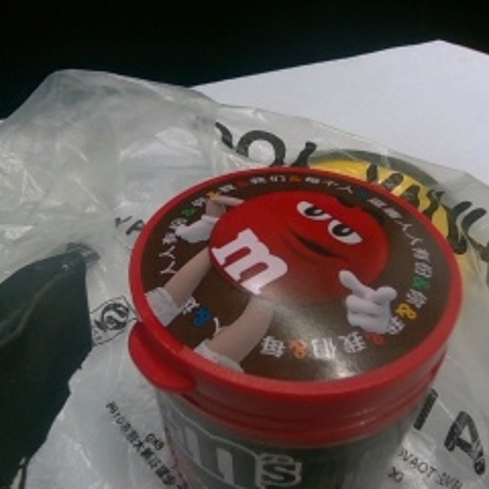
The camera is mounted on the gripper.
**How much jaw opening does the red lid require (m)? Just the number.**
0.057

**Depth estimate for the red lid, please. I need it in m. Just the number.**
0.079

